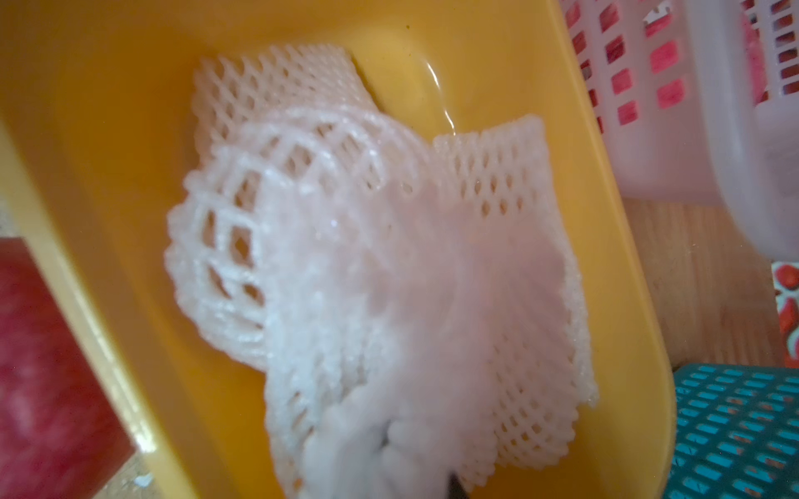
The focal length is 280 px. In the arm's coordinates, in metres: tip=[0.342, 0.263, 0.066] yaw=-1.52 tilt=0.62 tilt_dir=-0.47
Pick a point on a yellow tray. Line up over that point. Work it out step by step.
Yellow tray: pixel (98, 61)
Going straight down, the gripper lands at: (361, 359)
Offset right in the image: about -0.081 m
Offset up in the image: about 0.091 m
Image right, in the arm's axes = (cos(yaw), sin(yaw)) = (cos(-1.52), sin(-1.52)) = (0.051, -0.999)
Image up, in the arm's axes = (-sin(yaw), cos(yaw)) = (0.999, 0.051)
Move = offset right * image right + offset up * image up = -0.081 * (0.051, -0.999) + 0.091 * (0.999, 0.051) = (0.087, 0.086) m
New position = tip + move = (0.342, 0.263) + (0.087, 0.086) = (0.429, 0.349) m
Length of the move = sqrt(0.087^2 + 0.086^2) = 0.122 m
Already lined up (within 0.02 m)? 0.122 >= 0.02, so no
